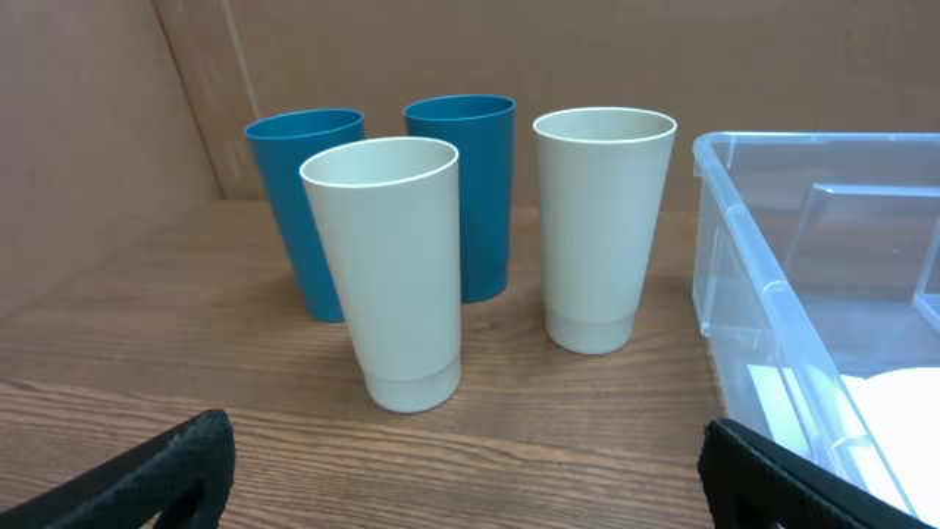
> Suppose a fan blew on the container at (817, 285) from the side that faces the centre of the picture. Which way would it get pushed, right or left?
right
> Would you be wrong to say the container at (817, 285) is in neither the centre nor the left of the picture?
no
